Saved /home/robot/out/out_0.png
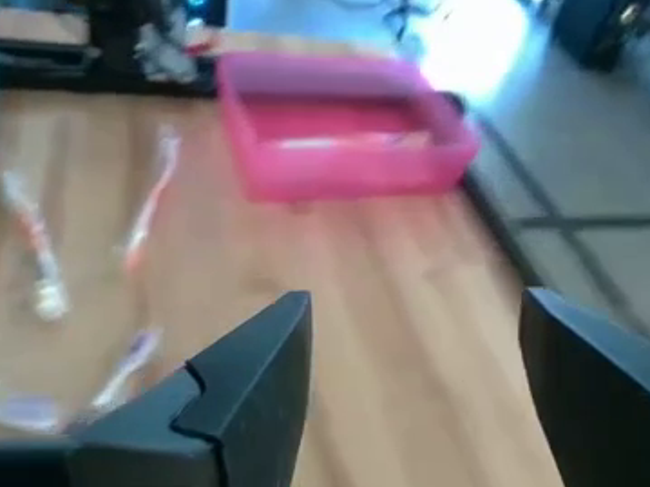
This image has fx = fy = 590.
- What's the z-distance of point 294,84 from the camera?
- I'd estimate 69.3 cm.
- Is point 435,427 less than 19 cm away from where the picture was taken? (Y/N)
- N
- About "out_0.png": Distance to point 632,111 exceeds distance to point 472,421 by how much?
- It's 255.3 cm farther away.
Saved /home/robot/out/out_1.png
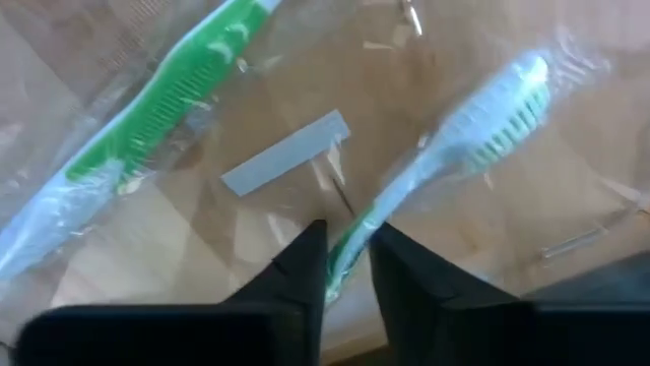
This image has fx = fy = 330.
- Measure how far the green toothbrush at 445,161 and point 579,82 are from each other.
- Close to 4.1 cm.
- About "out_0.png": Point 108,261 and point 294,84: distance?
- ~32.0 cm
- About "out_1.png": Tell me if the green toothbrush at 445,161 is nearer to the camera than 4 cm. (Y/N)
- N
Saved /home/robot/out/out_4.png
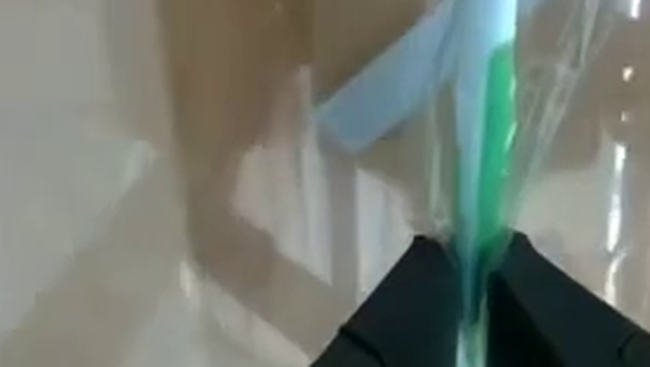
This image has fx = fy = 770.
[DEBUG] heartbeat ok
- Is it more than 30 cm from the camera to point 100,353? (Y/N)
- N
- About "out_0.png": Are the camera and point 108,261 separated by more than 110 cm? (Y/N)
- N
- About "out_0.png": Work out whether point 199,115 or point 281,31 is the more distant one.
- The more distant is point 281,31.
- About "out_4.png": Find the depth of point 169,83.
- It's 11.6 cm away.
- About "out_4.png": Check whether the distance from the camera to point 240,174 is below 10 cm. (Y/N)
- N
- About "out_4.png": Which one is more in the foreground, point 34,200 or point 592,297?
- It looks like point 592,297 is nearer.
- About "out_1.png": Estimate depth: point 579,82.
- About 8.8 cm.
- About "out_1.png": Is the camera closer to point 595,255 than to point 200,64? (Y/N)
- N
